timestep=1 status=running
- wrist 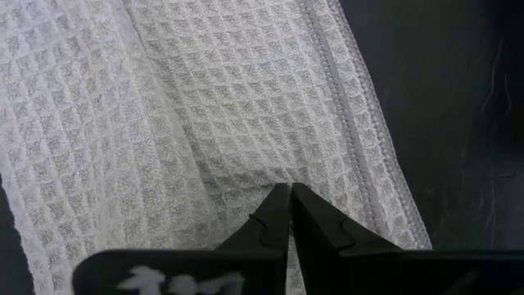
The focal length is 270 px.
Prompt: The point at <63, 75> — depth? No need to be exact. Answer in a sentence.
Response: The distance between the lens and the point at <63, 75> is 0.10 meters.

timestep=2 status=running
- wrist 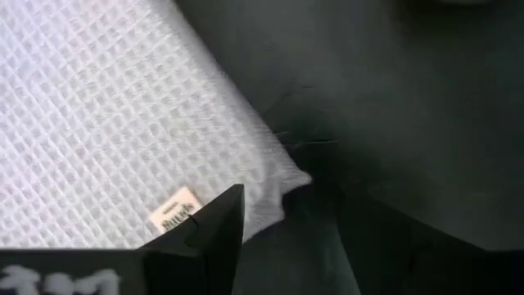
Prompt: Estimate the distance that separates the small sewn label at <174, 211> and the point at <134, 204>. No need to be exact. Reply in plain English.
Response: Straight-line distance, the small sewn label at <174, 211> to the point at <134, 204>: 0.02 meters.

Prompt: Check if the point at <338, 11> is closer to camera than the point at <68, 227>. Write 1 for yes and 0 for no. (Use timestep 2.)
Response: 1

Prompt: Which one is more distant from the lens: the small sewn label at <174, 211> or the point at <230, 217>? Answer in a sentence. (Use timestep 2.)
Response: Seen from the camera, of the small sewn label at <174, 211> and the point at <230, 217> the further one is the small sewn label at <174, 211>.

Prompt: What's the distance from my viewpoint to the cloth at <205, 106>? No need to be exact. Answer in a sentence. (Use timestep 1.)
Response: The z-distance from the camera to the cloth at <205, 106> is 0.10 meters.

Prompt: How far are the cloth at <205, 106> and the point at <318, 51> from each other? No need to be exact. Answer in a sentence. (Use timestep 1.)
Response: Taking depth into account, the cloth at <205, 106> and the point at <318, 51> are 0.05 meters apart.

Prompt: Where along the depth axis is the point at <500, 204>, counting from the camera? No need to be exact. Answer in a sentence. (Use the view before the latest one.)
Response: Looking through the camera, the point at <500, 204> is about 0.12 meters away.

